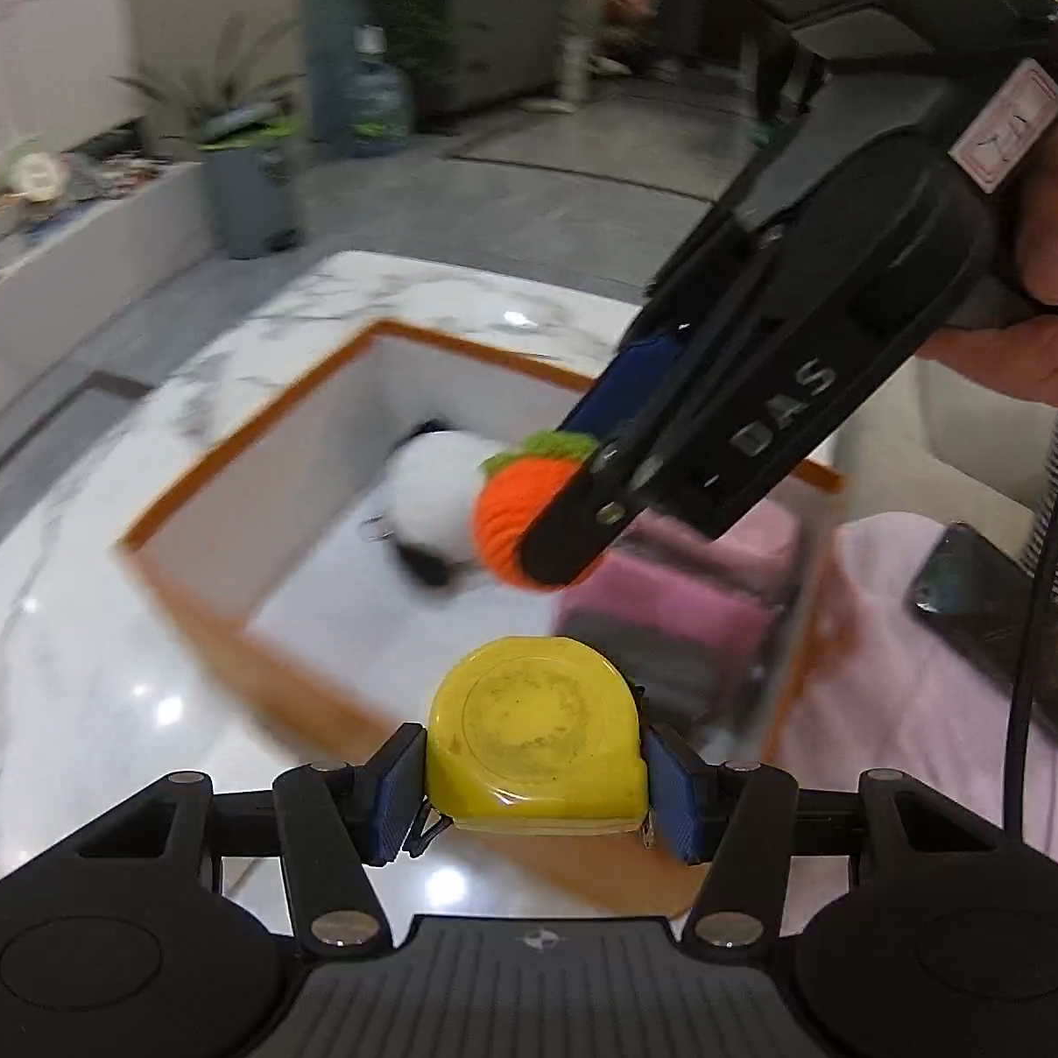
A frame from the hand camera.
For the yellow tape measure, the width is 5 centimeters.
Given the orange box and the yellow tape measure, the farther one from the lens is the orange box.
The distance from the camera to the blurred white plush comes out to 35 centimeters.
